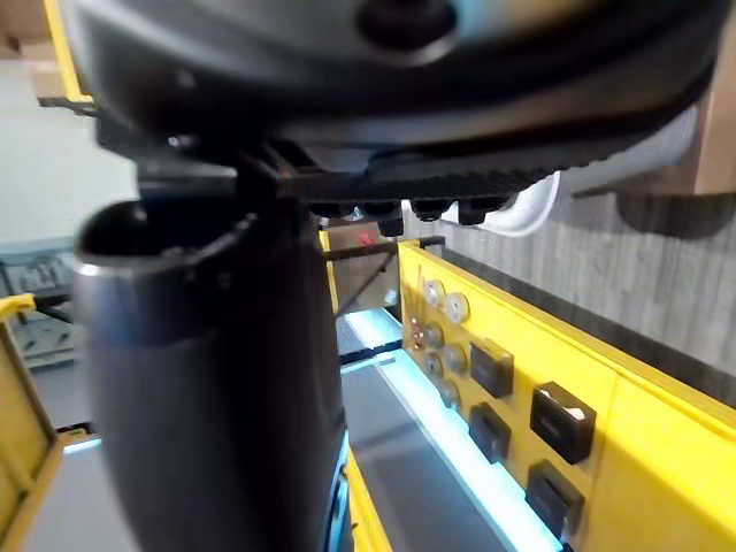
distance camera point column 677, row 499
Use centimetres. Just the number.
55.5

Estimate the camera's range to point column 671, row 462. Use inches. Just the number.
22.0

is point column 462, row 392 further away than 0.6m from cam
Yes

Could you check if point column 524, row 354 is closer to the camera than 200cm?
Yes

